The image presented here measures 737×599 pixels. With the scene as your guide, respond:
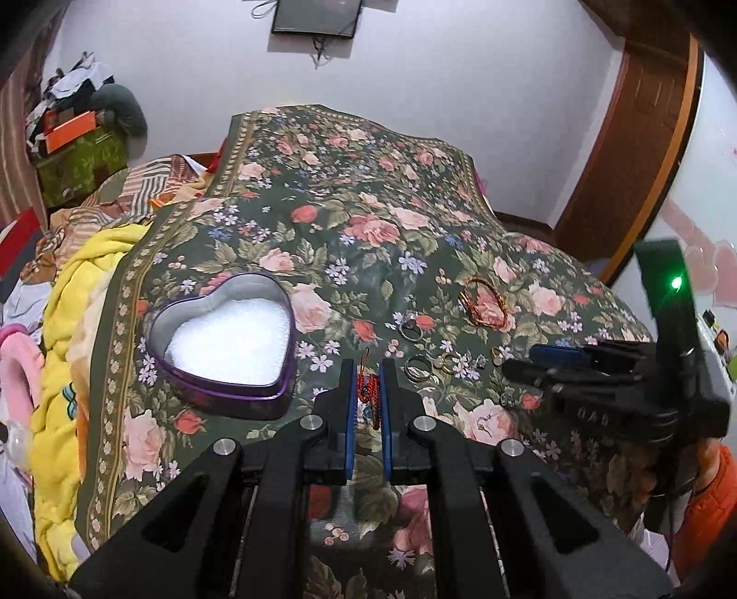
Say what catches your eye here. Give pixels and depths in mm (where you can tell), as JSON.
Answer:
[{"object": "heart-shaped tin", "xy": [224, 341], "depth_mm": 160}, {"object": "dark green floral spread", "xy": [349, 230], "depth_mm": 288}, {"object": "wooden door", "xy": [635, 152]}, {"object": "yellow blanket", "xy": [64, 371]}]

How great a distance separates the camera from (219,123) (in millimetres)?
1138

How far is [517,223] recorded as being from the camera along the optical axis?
202.9 centimetres

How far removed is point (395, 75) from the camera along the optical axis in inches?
45.18

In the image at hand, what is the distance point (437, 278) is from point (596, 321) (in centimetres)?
18.8

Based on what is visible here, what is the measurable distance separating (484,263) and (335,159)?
18.95 inches

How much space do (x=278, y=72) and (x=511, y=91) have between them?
1.359m

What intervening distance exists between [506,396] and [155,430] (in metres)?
0.269

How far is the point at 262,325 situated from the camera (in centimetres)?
17.7

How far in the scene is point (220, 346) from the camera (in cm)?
15.6

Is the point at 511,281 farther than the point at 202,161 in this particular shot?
No

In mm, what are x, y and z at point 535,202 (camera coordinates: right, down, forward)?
(1353, -767, 1925)

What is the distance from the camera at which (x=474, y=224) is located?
2.096ft

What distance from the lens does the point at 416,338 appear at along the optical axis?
234 millimetres

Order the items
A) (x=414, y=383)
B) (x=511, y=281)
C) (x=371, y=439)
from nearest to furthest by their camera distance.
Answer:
(x=371, y=439)
(x=414, y=383)
(x=511, y=281)

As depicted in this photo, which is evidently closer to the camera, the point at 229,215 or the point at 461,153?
the point at 229,215

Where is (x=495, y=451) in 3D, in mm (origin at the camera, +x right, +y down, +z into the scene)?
(36, 44, 66)

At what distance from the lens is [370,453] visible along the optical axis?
0.488 ft
